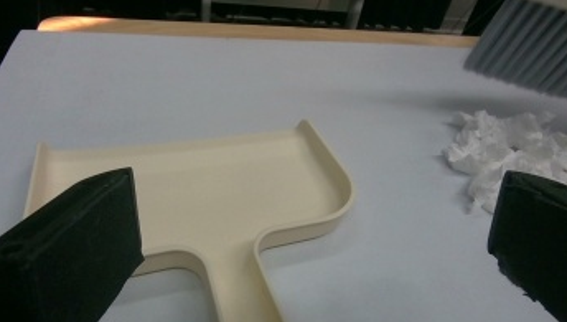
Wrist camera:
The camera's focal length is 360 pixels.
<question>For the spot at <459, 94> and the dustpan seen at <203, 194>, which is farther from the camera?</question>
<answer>The spot at <459, 94>.</answer>
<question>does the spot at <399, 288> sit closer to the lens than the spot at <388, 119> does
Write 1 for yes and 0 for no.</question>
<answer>1</answer>
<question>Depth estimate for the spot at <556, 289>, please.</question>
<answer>2.8 inches.</answer>
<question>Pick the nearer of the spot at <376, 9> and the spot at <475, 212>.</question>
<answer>The spot at <475, 212>.</answer>
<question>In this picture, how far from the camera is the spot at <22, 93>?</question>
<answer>10.6 inches.</answer>
